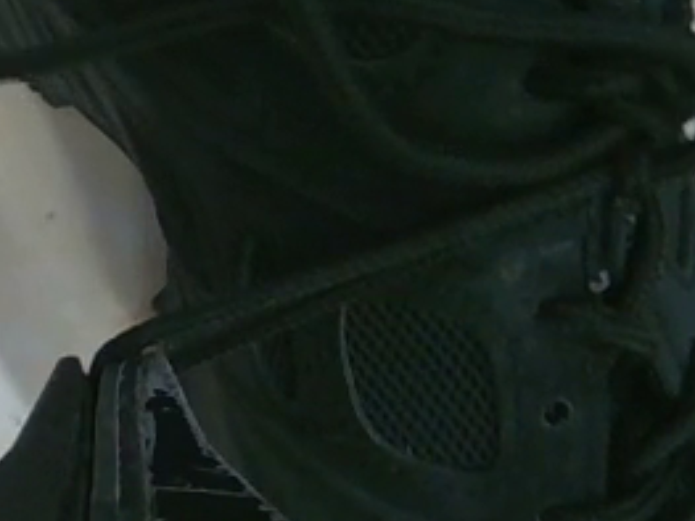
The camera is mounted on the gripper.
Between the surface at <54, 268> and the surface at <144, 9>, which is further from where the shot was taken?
The surface at <54, 268>

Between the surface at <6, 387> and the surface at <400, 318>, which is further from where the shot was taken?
The surface at <6, 387>

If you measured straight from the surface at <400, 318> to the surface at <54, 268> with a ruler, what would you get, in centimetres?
About 8.4 cm

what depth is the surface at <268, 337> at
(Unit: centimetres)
About 16.1 cm

